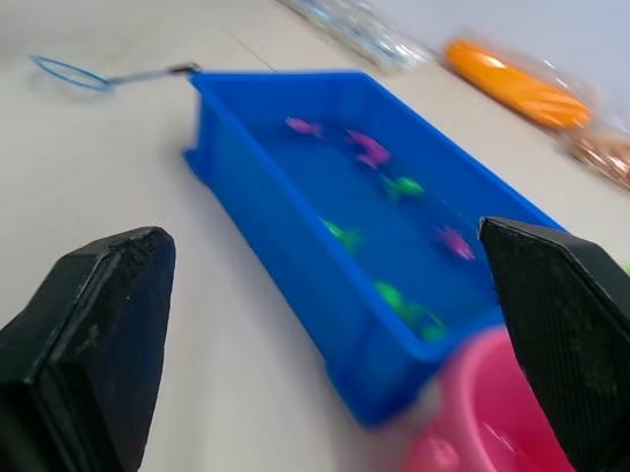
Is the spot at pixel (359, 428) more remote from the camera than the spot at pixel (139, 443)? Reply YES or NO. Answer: YES
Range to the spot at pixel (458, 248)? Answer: roughly 36.2 cm
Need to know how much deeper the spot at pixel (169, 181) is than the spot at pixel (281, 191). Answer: roughly 8.9 cm
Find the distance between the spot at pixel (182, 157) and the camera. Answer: roughly 37.0 cm
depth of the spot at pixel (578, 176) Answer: roughly 58.6 cm
